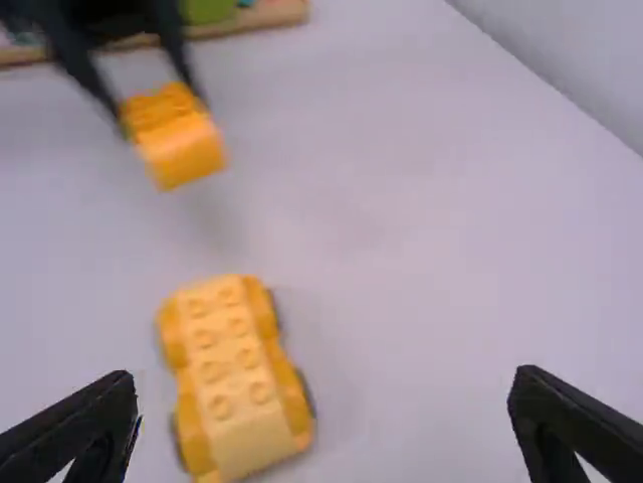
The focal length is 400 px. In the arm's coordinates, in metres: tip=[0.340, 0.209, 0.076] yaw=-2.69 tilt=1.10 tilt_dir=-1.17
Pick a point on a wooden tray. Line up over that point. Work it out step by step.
Wooden tray: pixel (268, 14)
Going straight down, the gripper lands at: (306, 465)
Offset right in the picture ~ -0.051 m
Offset up in the picture ~ 0.431 m
Picture right, in the arm's axes = (cos(yaw), sin(yaw)) = (cos(-2.69), sin(-2.69)) = (-0.900, -0.436)
Picture up, in the arm's axes = (-sin(yaw), cos(yaw)) = (0.436, -0.900)
Move = offset right * picture right + offset up * picture up = -0.051 * (-0.900, -0.436) + 0.431 * (0.436, -0.900) = (0.234, -0.366) m
Goal = tip + move = (0.340, 0.209) + (0.234, -0.366) = (0.574, -0.157) m
Length of the move = sqrt(0.234**2 + (-0.366)**2) = 0.434 m
Lined up already (within 0.02 m)? 0.434 >= 0.02, so no
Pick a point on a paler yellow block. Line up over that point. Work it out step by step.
Paler yellow block: pixel (175, 135)
Going straight down, the gripper lands at: (306, 465)
Offset right in the picture ~ -0.064 m
Offset up in the picture ~ 0.115 m
Picture right, in the arm's axes = (cos(yaw), sin(yaw)) = (cos(-2.69), sin(-2.69)) = (-0.900, -0.436)
Picture up, in the arm's axes = (-sin(yaw), cos(yaw)) = (0.436, -0.900)
Move = offset right * picture right + offset up * picture up = -0.064 * (-0.900, -0.436) + 0.115 * (0.436, -0.900) = (0.108, -0.076) m
Goal = tip + move = (0.340, 0.209) + (0.108, -0.076) = (0.448, 0.133) m
Length of the move = sqrt(0.108**2 + (-0.076)**2) = 0.132 m
Lined up already (within 0.02 m)? 0.132 >= 0.02, so no
